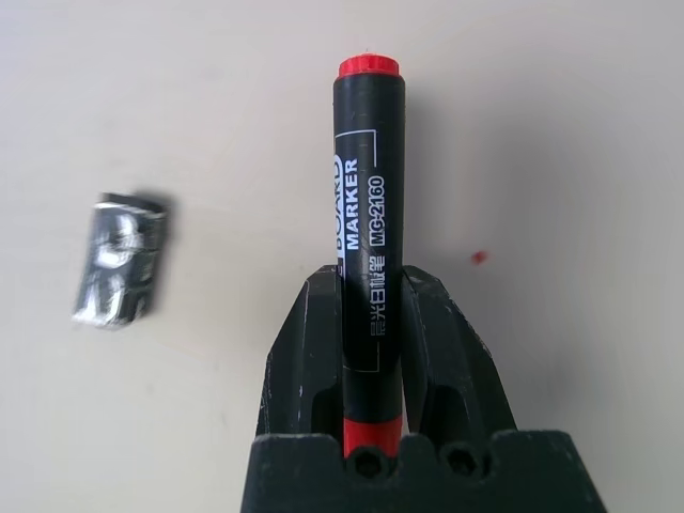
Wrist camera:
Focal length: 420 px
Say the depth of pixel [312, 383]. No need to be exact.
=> 3 in.
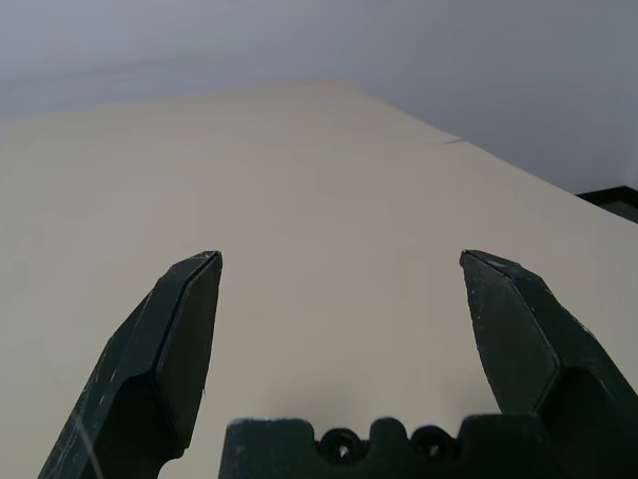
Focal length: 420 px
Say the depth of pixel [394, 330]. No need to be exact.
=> 8 in.
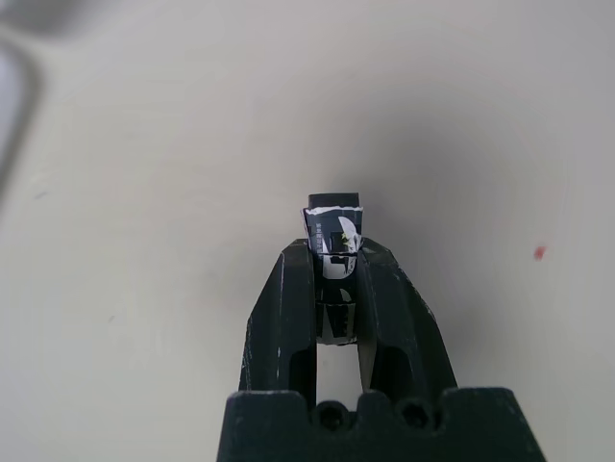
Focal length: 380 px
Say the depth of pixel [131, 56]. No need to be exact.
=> 6 in.
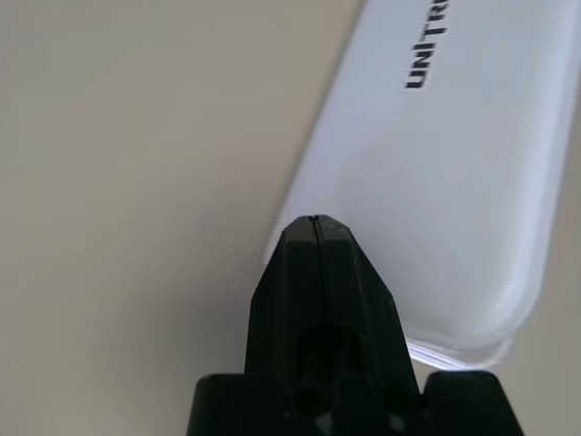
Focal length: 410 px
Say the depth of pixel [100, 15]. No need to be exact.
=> 8 in.
